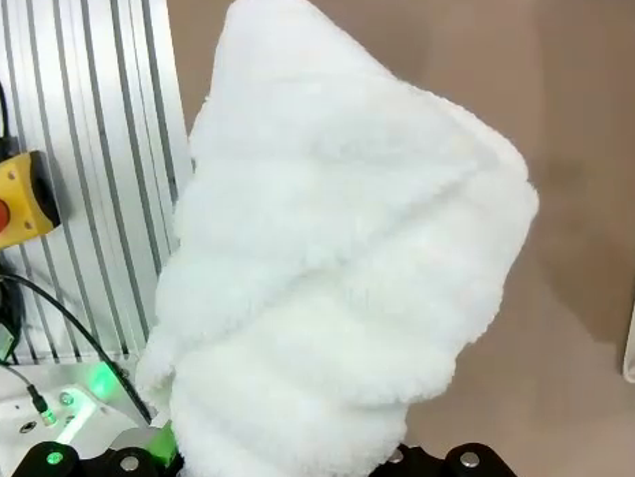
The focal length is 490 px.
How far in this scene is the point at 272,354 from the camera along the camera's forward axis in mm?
92

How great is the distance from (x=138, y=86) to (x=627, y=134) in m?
0.403

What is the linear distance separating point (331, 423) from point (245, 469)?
0.021m

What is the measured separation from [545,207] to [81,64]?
1.344 feet

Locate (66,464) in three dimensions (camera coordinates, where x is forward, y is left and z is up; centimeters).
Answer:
(9.2, 5.6, -5.0)

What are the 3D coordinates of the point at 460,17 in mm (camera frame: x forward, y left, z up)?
(273, -88, 135)

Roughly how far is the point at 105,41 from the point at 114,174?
0.419 ft

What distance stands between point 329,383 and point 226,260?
32mm

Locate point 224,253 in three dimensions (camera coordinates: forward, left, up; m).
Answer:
(0.097, 0.018, -0.003)

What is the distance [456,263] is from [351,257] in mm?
20

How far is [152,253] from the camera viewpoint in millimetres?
464

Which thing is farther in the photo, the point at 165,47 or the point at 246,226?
the point at 165,47

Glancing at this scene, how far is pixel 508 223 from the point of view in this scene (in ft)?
0.309

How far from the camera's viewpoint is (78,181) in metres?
0.440

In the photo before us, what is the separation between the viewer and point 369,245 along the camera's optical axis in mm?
89

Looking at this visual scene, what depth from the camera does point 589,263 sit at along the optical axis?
317 mm

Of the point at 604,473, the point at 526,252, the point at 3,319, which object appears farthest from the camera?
the point at 3,319

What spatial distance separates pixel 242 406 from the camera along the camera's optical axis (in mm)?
92

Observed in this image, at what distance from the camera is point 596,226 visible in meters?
0.310

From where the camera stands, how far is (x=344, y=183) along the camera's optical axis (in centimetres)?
8.9

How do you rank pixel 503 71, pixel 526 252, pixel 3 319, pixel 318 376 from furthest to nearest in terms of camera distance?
1. pixel 3 319
2. pixel 526 252
3. pixel 503 71
4. pixel 318 376

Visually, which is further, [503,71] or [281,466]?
[503,71]
